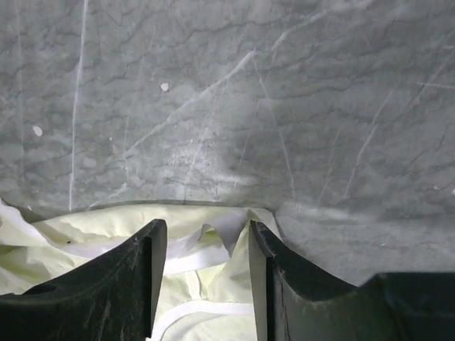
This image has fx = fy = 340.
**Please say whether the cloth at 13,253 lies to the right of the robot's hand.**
no

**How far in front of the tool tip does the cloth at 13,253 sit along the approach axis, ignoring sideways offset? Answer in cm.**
roughly 4.2 centimeters

